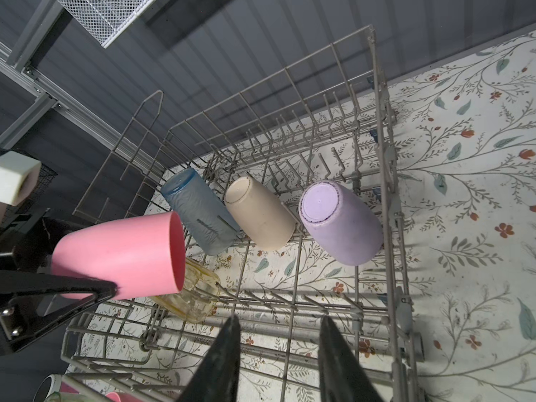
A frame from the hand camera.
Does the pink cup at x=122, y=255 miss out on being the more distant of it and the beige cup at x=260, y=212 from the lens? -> Yes.
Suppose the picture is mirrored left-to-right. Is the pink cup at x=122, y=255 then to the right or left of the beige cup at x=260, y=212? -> Right.
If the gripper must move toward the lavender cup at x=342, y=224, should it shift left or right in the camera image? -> Right.
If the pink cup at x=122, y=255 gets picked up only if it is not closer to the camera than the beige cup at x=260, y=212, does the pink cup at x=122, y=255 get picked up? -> No.
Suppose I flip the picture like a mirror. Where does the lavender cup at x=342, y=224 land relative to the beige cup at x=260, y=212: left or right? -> Left.
